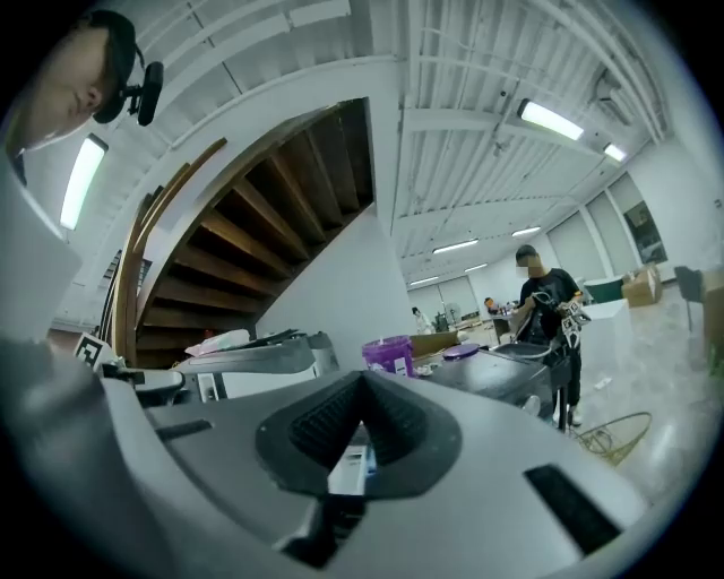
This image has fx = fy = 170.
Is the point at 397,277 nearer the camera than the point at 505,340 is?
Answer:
yes
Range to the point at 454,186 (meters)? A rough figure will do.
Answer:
Looks like 2.1 m.
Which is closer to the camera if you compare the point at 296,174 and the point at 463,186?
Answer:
The point at 296,174 is closer.
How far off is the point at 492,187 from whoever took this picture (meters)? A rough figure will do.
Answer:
Depth: 2.1 m.
